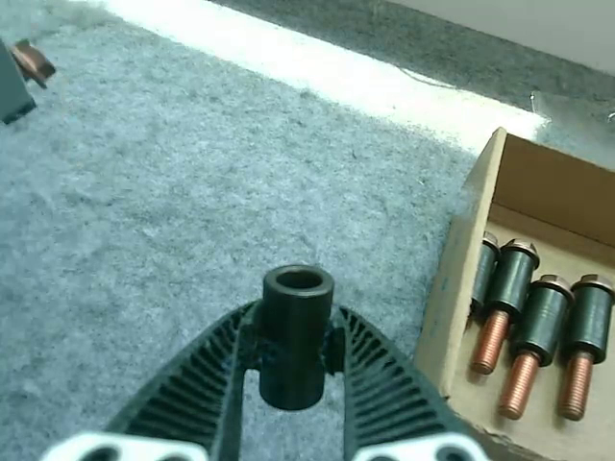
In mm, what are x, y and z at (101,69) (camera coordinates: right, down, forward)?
(-144, -107, 288)

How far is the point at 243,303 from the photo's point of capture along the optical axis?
0.665 ft

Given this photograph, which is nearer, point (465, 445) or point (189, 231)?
point (465, 445)

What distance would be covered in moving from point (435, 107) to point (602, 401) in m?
0.21

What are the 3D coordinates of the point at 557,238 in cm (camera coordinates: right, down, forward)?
(13.9, 0.4, 25.3)

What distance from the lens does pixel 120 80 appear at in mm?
284

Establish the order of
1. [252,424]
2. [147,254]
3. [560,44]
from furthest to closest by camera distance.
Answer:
[560,44], [147,254], [252,424]

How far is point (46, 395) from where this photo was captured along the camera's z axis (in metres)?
0.17

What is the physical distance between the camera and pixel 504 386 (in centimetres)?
19.5

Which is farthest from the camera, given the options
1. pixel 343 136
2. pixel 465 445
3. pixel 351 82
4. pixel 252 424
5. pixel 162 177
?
pixel 351 82

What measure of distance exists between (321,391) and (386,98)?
0.24 metres

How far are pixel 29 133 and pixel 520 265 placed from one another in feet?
0.90

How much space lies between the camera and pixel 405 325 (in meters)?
0.21

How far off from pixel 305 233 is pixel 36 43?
0.771ft

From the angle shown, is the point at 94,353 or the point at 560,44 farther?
the point at 560,44

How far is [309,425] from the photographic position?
0.575 feet

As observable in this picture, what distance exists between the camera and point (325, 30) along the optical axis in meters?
0.36

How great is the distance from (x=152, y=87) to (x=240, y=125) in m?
0.07

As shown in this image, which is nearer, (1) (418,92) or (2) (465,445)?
(2) (465,445)

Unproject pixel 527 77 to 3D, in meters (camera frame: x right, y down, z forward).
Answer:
(0.173, -0.128, 0.362)

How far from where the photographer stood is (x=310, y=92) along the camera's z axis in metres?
0.31

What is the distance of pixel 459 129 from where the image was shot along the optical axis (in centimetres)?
30.6

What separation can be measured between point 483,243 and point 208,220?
5.61 inches
